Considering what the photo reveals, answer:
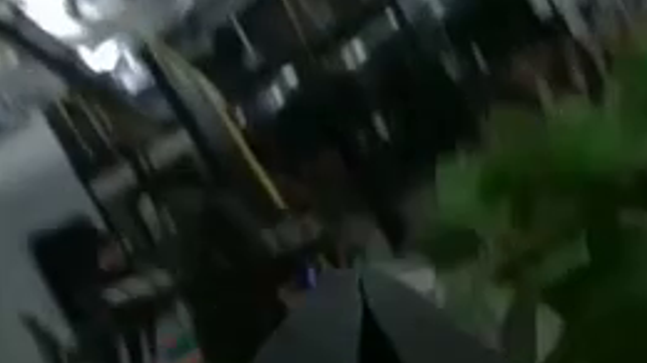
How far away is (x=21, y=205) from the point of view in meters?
3.94

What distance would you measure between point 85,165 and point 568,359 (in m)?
3.98

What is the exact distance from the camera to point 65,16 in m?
3.86

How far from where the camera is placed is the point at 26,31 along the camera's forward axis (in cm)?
355.9

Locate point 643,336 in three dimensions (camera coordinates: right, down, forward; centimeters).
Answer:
(10.1, 4.9, 25.9)

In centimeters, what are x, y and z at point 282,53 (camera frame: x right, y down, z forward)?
(-21.3, -64.9, 406.5)

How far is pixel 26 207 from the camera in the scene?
3.94 m

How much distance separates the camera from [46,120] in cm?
404.3

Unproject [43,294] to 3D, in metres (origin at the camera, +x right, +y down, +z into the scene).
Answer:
(-1.376, 0.556, 3.894)

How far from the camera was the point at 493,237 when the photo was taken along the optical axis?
0.31 m

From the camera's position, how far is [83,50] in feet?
12.94

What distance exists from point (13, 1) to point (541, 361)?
11.914 ft

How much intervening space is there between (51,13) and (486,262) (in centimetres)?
385.2

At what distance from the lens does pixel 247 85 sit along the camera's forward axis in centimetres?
404.1

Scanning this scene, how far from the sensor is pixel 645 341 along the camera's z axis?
25.9 cm

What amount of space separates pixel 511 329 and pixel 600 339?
0.111 feet
